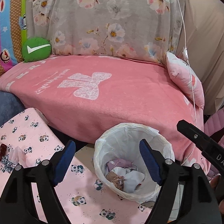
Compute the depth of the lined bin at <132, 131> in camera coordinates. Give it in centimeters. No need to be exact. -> 37 cm
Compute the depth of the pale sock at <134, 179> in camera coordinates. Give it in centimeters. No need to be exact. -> 37 cm
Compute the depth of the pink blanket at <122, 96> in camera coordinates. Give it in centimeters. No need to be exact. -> 43 cm
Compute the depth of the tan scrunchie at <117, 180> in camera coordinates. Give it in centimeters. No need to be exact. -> 37 cm
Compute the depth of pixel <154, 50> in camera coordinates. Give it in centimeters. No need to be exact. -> 72 cm
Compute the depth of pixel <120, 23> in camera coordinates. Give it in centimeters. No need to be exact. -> 61 cm
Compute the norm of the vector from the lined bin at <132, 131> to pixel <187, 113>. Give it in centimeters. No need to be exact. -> 29 cm
